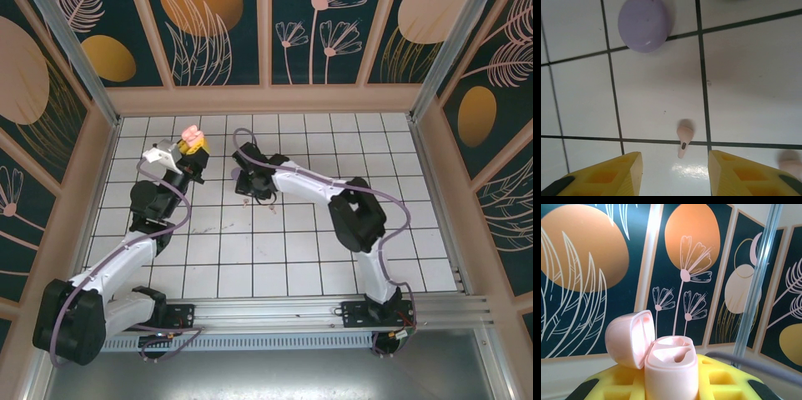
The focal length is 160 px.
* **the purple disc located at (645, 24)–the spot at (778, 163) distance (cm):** 16.0
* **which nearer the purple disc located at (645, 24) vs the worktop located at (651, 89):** purple disc
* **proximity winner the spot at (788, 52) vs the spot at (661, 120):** spot at (788, 52)
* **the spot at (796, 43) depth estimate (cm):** 11.6
